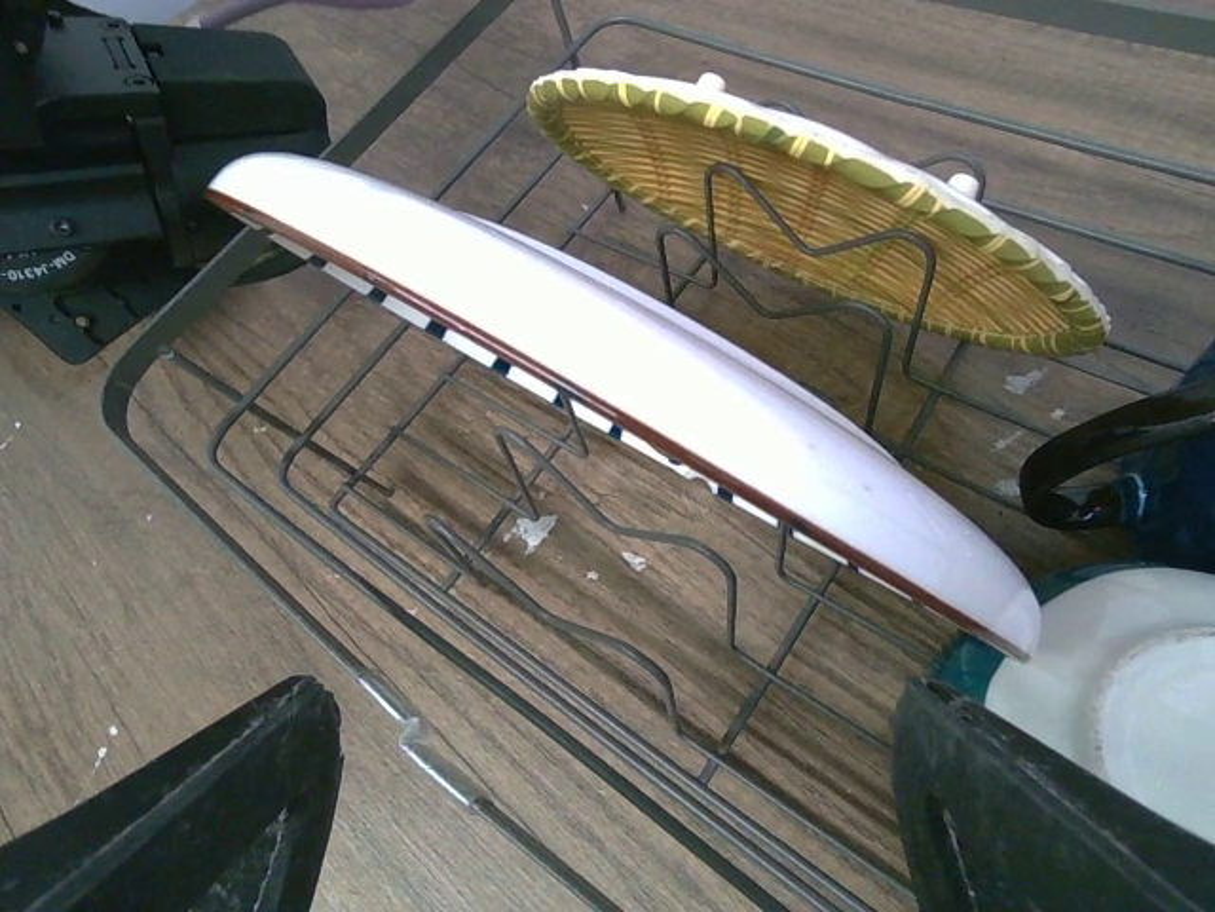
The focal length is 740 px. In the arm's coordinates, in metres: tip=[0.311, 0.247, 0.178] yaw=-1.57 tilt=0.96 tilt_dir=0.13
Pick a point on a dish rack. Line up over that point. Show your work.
Dish rack: at (790, 859)
Going straight down, the gripper lands at: (711, 811)
Offset right in the image ≈ 0.023 m
Offset up in the image ≈ -0.013 m
Image right, in the arm's axes = (cos(yaw), sin(yaw)) = (cos(-1.57), sin(-1.57)) = (0.001, -1.000)
Image up, in the arm's axes = (-sin(yaw), cos(yaw)) = (1.000, 0.001)
Move = offset right · image right + offset up · image up = 0.023 · (0.001, -1.000) + (-0.013) · (1.000, 0.001) = (-0.013, -0.023) m
New position = tip + move = (0.311, 0.247) + (-0.013, -0.023) = (0.298, 0.224) m
Distance to move = √((-0.013)² + (-0.023)²) = 0.026 m
Lined up already (within 0.02 m)? 0.026 ≥ 0.02, so no
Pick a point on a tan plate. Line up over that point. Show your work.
Tan plate: at (665, 147)
Going straight down, the gripper lands at: (711, 811)
Offset right in the image ≈ 0.006 m (as if seen from straight overhead; perspective puts the point's pixel left of the landing spot)
Offset up in the image ≈ 0.183 m
Image right, in the arm's axes = (cos(yaw), sin(yaw)) = (cos(-1.57), sin(-1.57)) = (0.001, -1.000)
Image up, in the arm's axes = (-sin(yaw), cos(yaw)) = (1.000, 0.001)
Move = offset right · image right + offset up · image up = 0.006 · (0.001, -1.000) + 0.183 · (1.000, 0.001) = (0.183, -0.006) m
New position = tip + move = (0.311, 0.247) + (0.183, -0.006) = (0.494, 0.241) m
Distance to move = √(0.183² + (-0.006)²) = 0.183 m
Lined up already (within 0.02 m)? 0.183 ≥ 0.02, so no
